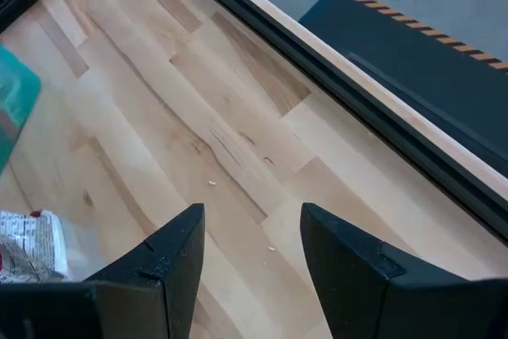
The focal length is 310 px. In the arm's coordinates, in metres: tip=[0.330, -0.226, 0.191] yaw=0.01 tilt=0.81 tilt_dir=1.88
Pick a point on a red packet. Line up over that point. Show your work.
Red packet: pixel (7, 246)
Going straight down, the gripper lands at: (304, 267)
Gap right in the picture ≈ -0.231 m
Gap up in the picture ≈ 0.013 m
Picture right, in the arm's axes = (cos(yaw), sin(yaw)) = (cos(0.01), sin(0.01)) = (1.000, 0.010)
Picture up, in the arm's axes = (-sin(yaw), cos(yaw)) = (-0.010, 1.000)
Move = gap right × picture right + gap up × picture up = -0.231 × (1.000, 0.010) + 0.013 × (-0.010, 1.000) = (-0.231, 0.011) m
Goal = tip + move = (0.330, -0.226) + (-0.231, 0.011) = (0.099, -0.215) m
Length of the move = √((-0.231)² + 0.011²) = 0.231 m
Lined up before the move (within 0.02 m)? 0.231 ≥ 0.02, so no
